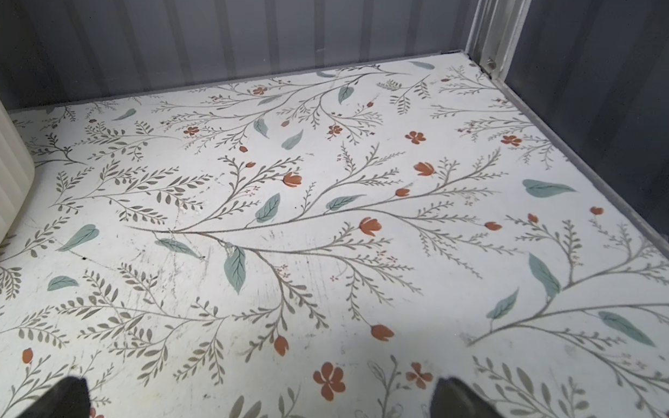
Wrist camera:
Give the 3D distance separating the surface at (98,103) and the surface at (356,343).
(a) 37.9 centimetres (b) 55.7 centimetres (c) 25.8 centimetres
a
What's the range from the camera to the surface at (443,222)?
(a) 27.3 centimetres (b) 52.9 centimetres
a
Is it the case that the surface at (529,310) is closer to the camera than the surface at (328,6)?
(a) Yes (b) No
a
